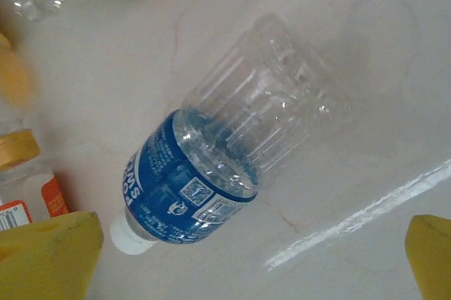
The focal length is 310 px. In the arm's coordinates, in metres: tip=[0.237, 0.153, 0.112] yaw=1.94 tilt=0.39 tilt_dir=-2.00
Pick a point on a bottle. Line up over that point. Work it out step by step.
Bottle: at (222, 146)
Where the gripper would land: (298, 145)
Error right in the image: about -0.038 m
Error up in the image: about 0.005 m
Image right, in the arm's axes = (cos(yaw), sin(yaw)) = (cos(1.94), sin(1.94)) = (-0.361, 0.933)
Image up, in the arm's axes = (-sin(yaw), cos(yaw)) = (-0.933, -0.361)
Move = error right * image right + error up * image up = -0.038 * (-0.361, 0.933) + 0.005 * (-0.933, -0.361) = (0.009, -0.037) m
New position = tip + move = (0.237, 0.153) + (0.009, -0.037) = (0.246, 0.116) m
Distance to move = sqrt(0.009^2 + (-0.037)^2) = 0.038 m
Lined up already (within 0.02 m)? 0.038 >= 0.02, so no
